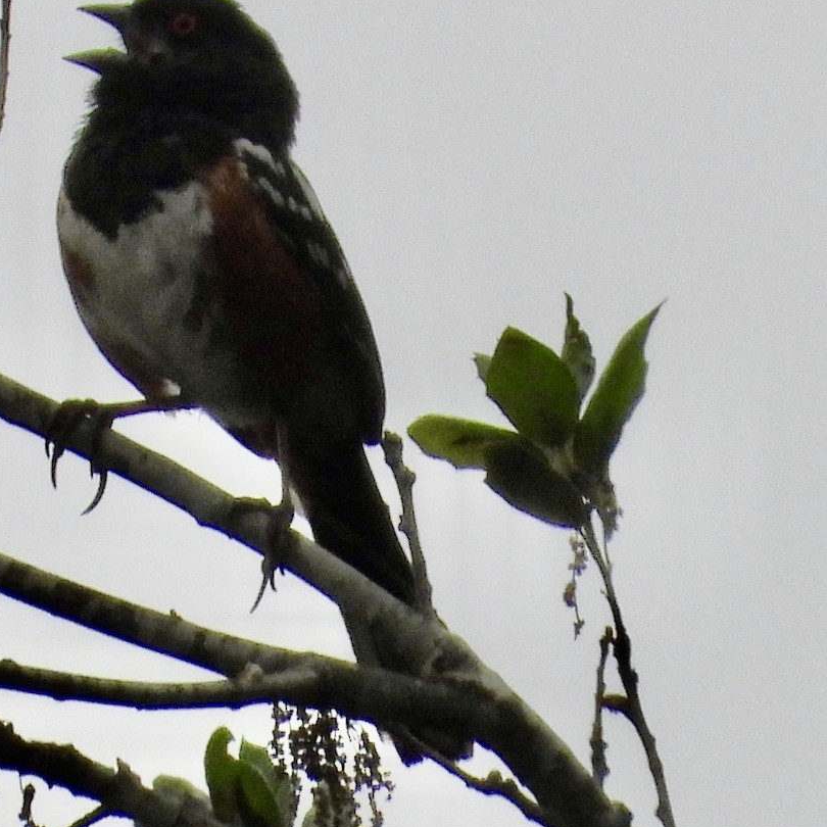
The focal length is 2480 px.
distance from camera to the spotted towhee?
The depth of the spotted towhee is 54.0 centimetres.
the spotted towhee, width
Width-wise, the spotted towhee comes in at 5.9 centimetres.
